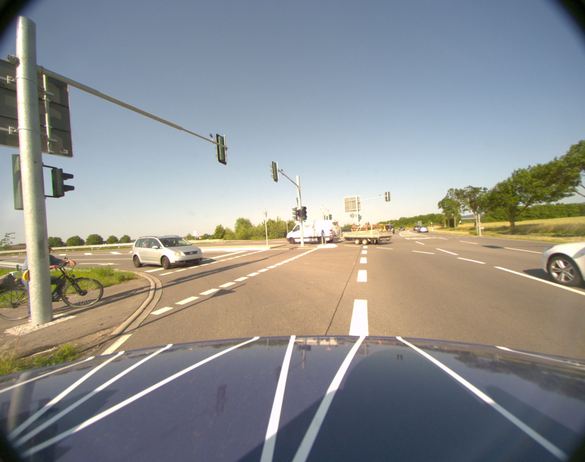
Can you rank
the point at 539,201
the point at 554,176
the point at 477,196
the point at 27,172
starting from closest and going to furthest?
the point at 27,172, the point at 554,176, the point at 539,201, the point at 477,196

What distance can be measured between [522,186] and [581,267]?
1412 inches

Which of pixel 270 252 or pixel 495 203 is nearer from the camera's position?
pixel 270 252

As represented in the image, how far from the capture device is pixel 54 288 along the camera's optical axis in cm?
460

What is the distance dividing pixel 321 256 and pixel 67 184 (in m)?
10.2

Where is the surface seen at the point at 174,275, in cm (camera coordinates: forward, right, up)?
(893, -520, -182)

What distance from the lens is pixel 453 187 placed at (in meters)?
58.3

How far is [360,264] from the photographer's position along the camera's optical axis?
8.91 metres

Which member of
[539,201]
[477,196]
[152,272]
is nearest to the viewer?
[152,272]

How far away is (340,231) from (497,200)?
33.8 meters

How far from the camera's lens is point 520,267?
7.03 metres

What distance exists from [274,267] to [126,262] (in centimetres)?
1255

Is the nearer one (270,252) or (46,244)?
(46,244)

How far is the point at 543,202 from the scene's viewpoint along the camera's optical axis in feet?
93.3

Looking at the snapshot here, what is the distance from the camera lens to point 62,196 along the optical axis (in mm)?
4390

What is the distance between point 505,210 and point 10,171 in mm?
50988

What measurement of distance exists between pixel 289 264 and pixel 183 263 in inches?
196

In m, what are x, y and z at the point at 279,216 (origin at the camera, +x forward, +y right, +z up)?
(48.24, -3.42, 3.95)

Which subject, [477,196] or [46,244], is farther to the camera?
[477,196]

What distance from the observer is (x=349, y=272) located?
757 centimetres

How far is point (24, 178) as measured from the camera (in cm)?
391

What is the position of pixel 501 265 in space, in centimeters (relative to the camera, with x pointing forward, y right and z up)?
(743, 753, -117)

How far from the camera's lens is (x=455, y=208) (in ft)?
188
